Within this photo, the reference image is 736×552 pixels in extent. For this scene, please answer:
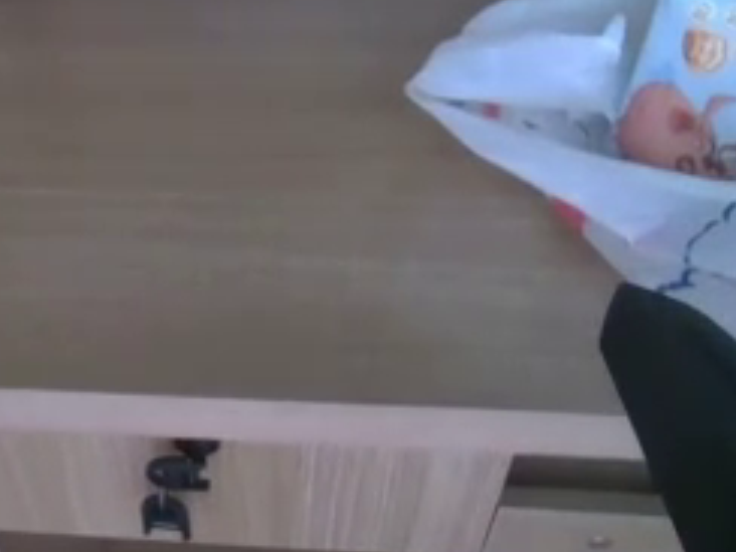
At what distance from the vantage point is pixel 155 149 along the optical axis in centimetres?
50.4

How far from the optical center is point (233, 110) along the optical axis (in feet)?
1.740

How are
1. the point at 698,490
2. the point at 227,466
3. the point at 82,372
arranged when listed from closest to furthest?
the point at 698,490 → the point at 82,372 → the point at 227,466

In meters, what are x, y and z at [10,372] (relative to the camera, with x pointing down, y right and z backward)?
(0.040, -0.149, -0.396)

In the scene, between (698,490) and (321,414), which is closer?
(698,490)

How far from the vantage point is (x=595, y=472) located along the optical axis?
0.501m

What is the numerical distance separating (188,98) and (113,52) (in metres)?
0.061

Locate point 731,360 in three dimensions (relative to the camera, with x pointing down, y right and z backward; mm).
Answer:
(10, 39, -120)

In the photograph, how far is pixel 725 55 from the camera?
1.487ft

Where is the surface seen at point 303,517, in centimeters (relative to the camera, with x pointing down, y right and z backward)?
(12.0, -3.1, -48.5)

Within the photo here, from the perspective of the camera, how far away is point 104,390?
0.396 metres

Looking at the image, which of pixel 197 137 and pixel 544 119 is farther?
pixel 197 137

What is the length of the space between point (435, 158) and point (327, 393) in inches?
6.27

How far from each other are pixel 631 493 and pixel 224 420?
0.218 m

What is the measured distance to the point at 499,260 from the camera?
1.553ft

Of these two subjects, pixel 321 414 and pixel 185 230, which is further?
pixel 185 230

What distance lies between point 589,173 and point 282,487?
19.1 cm

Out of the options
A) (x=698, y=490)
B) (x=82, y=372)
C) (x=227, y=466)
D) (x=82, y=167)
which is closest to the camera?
(x=698, y=490)

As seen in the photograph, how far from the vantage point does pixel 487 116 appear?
440 millimetres

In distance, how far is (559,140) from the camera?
1.502 ft

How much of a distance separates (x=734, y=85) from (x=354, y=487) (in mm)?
233

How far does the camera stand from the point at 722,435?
115 millimetres

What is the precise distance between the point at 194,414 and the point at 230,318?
50 mm
